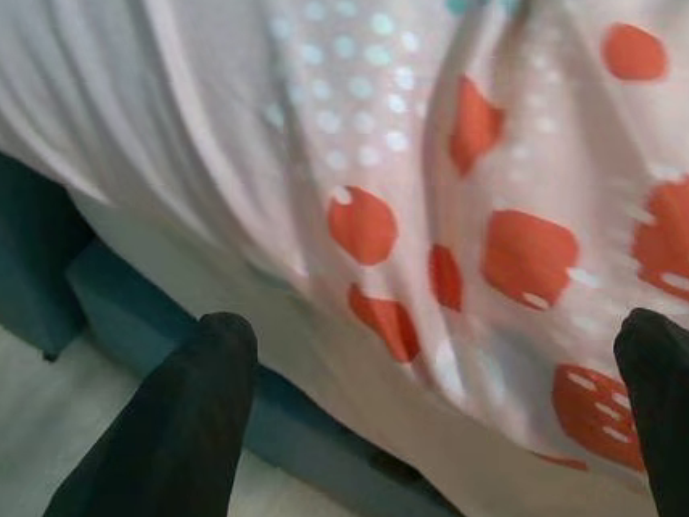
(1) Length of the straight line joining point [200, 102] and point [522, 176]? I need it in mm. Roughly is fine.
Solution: 115 millimeters
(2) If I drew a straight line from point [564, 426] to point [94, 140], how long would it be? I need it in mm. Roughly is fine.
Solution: 202 millimeters
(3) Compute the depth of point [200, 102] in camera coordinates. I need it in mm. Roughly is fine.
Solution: 232 millimeters
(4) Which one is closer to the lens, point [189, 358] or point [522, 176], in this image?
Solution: point [189, 358]
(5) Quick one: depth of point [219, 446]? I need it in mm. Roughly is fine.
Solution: 86 millimeters
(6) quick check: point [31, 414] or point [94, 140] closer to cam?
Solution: point [94, 140]
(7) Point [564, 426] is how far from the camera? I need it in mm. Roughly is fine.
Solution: 202 millimeters
